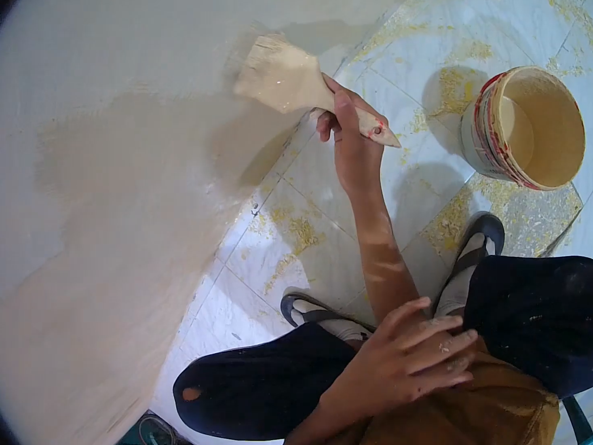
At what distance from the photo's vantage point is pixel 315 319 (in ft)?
1.767

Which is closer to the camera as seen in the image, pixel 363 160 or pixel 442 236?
pixel 363 160

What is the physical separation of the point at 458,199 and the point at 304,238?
0.337m

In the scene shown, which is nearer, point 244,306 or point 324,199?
point 324,199

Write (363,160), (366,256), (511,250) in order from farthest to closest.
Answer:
(511,250)
(366,256)
(363,160)

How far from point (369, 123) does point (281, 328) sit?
591 millimetres

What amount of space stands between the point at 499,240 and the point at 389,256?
1.014 feet

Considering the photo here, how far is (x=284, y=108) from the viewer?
0.253 meters

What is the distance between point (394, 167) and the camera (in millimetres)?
449

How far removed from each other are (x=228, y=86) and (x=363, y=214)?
0.229 metres

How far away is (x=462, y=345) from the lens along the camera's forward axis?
0.168 metres

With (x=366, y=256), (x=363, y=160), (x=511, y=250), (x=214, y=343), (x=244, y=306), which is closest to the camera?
(x=363, y=160)

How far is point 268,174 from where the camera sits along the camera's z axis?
0.545 metres

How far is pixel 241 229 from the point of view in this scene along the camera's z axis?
2.004ft

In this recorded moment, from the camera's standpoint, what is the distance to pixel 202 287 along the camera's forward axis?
2.378ft

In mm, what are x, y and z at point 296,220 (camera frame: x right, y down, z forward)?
(-1, -5, 550)

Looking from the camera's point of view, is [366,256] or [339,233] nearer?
[366,256]

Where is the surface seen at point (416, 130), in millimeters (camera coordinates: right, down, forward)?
(224, -176, 410)

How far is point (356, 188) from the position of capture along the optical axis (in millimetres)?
291

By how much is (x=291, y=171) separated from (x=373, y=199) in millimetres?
274

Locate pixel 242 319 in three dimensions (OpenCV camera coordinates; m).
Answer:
(-0.167, 0.287, 0.698)

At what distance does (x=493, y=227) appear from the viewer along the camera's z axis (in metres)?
0.394

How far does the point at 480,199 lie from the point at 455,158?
102mm
